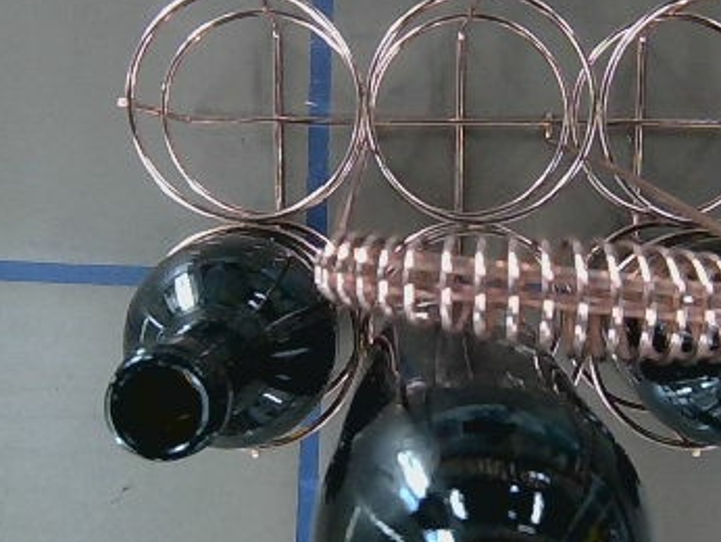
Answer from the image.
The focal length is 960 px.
Camera-to-coiled handle at (592, 290) range?
a) 51 cm b) 28 cm c) 15 cm
-> c
Tell me how far into the scene the held bottle at (478, 530) sits, measured from the camera.
a) 17 cm b) 45 cm c) 11 cm d) 28 cm
-> a
Taking 9.9 cm as the threshold, is the surface at (471, 380) beyond it from the camera?
a) Yes b) No
-> a
